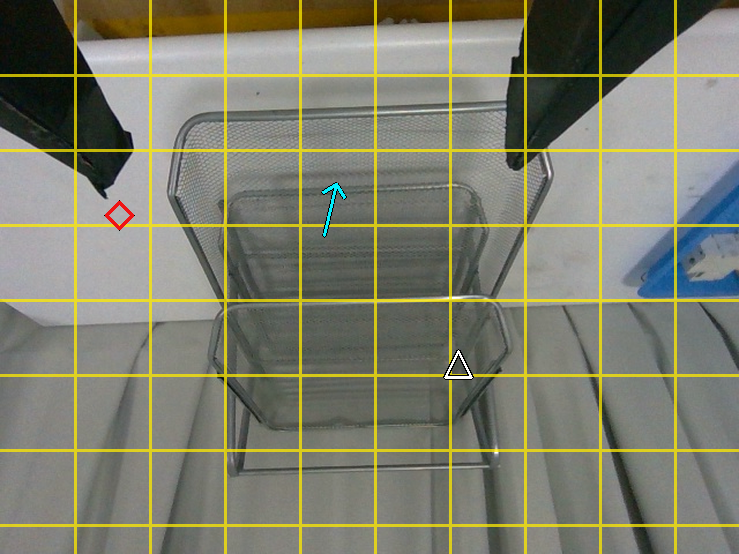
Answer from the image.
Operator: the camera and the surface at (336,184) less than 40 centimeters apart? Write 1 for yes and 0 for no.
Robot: 0
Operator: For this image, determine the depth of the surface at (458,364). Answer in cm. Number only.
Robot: 61.5
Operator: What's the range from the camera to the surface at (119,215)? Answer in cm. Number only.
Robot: 53.8
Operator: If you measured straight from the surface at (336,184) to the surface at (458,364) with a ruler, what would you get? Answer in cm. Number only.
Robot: 29.4
